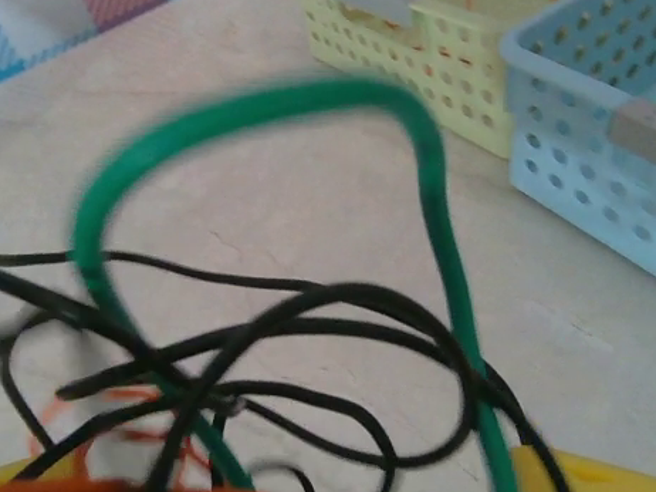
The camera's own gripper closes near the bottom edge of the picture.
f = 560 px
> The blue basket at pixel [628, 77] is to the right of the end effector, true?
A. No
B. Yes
B
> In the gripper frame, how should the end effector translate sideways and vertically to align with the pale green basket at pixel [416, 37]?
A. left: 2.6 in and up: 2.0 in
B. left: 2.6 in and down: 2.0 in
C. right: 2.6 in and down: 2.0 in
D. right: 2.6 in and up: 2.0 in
D
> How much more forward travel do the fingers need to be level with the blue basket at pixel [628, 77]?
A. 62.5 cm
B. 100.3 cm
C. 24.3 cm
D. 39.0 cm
C
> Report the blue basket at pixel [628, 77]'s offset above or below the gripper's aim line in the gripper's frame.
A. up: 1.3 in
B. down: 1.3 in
A
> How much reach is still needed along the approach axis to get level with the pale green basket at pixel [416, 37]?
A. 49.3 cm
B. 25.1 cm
B
